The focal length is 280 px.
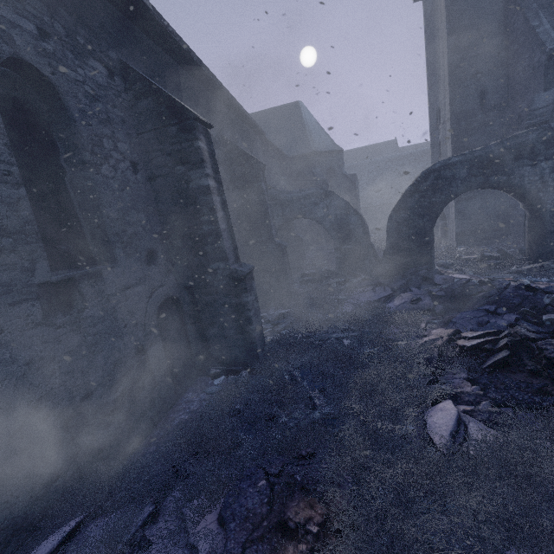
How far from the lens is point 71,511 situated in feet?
9.75

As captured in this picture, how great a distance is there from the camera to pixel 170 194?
5258 millimetres

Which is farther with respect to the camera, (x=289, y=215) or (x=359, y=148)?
(x=359, y=148)

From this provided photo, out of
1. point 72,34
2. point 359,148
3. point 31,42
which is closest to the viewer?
point 31,42

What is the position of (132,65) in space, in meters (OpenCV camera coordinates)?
(-2.72, -3.99, 5.23)

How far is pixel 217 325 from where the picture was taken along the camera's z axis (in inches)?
226

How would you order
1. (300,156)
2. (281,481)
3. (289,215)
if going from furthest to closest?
(300,156)
(289,215)
(281,481)

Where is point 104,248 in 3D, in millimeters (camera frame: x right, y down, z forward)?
(-2686, -438, 4309)

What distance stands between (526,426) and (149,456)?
4.89 meters

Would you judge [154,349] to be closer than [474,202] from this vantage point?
Yes

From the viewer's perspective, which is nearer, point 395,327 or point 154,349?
point 154,349

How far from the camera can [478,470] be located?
275cm

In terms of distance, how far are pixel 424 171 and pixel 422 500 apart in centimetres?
919

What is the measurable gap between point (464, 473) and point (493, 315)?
3.99 m

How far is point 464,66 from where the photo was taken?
42.6 feet

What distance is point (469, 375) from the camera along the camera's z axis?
4352 millimetres

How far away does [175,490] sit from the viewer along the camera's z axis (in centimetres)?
314

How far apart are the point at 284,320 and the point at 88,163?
587 centimetres

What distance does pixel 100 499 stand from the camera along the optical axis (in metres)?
3.15

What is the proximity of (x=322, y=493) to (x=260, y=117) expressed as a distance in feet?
85.1

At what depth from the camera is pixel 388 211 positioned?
33.6m

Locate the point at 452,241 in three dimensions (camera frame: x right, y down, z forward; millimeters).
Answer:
(9532, -1906, 15062)

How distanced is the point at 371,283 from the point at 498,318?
4187 millimetres
